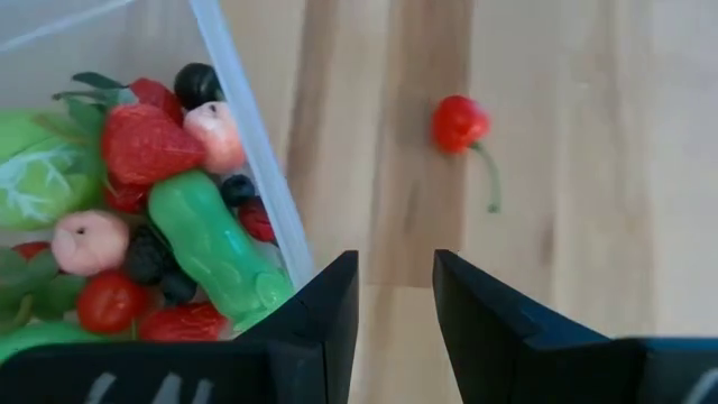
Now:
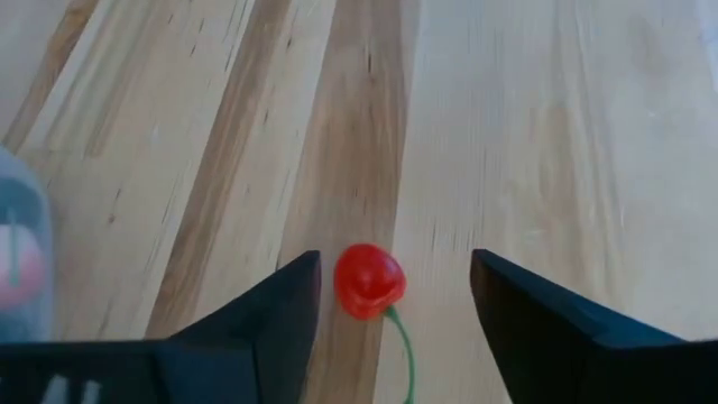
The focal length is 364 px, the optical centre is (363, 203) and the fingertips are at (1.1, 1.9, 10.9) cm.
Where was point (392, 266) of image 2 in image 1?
[478, 108]
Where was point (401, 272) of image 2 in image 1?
[484, 112]
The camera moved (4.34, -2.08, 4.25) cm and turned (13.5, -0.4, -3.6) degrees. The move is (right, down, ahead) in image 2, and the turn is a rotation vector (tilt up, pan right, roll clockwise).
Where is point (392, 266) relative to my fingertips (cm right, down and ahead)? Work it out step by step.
Same point in image 1: (478, 108)
Lens distortion: small
Corrected for the turn = (478, 108) rotated by (-13.5, 0.4, 3.6) degrees = (480, 203)
Disparity in x = 480 - 392 = 88 px
Pixels from centre = 480 - 363 = 117 px
Depth = (focal length * move right - pixels from centre * move ahead) / disparity = (364 * 4.34 - 117 * 4.25) / 88 = (1579.76 - 497.25) / 88 = 1082.51 / 88 = 12.3 cm
Right of the camera = (x - centre x) * depth / focal length = (392 - 363) * 12.3 / 364 = 1.0 cm
Down from the camera = (y - centre y) * depth / focal length = (266 - 203) * 12.3 / 364 = 2.1 cm
Offset = (right, down, depth) - fingertips = (1.0, 2.1, 12.3) - (1.1, 1.9, 10.9) = (-0.1, 0.2, 1.4) cm
Is that point where the fingertips would close? maybe
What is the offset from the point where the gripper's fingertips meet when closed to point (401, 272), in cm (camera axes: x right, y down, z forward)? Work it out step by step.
Same point in image 1: (484, 112)
Lens distortion: small
Corrected for the turn = (484, 112) rotated by (-13.5, 0.4, 3.6) degrees = (486, 207)
Disparity in x = 486 - 401 = 85 px
Pixels from centre = 486 - 363 = 123 px
Depth = (focal length * move right - pixels from centre * move ahead) / disparity = (364 * 4.34 - 123 * 4.25) / 85 = (1579.76 - 522.75) / 85 = 1057.01 / 85 = 12.4 cm
Right of the camera = (x - centre x) * depth / focal length = (401 - 363) * 12.4 / 364 = 1.3 cm
Down from the camera = (y - centre y) * depth / focal length = (272 - 203) * 12.4 / 364 = 2.4 cm
Offset = (right, down, depth) - fingertips = (1.3, 2.4, 12.4) - (1.1, 1.9, 10.9) = (0.2, 0.5, 1.5) cm
Is that point where the fingertips would close? maybe
